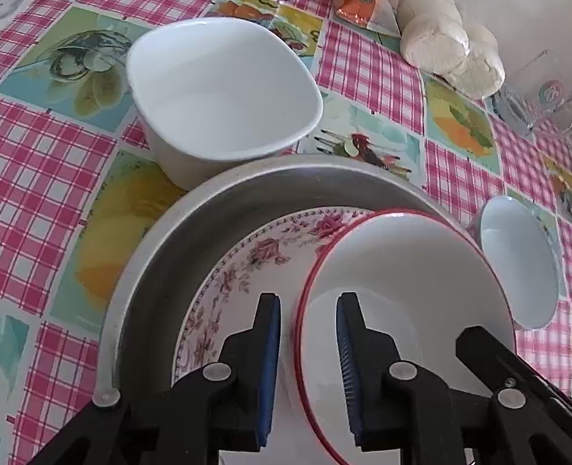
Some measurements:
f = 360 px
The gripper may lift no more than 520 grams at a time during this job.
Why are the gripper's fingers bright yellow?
They aren't yellow; the gripper's fingers are black.
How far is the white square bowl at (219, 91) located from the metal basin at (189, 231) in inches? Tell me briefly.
~5.5 inches
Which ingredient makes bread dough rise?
Yeast
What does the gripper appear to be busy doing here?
It seems to be placing a bowl into, or lifting it out of, a metal basin that also holds a plate.
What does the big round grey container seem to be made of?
Metal, perhaps stainless steel
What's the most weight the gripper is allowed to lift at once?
It may lift at most 520 grams at a time.
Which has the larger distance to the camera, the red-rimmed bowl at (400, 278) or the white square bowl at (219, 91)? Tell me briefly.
It would be the white square bowl.
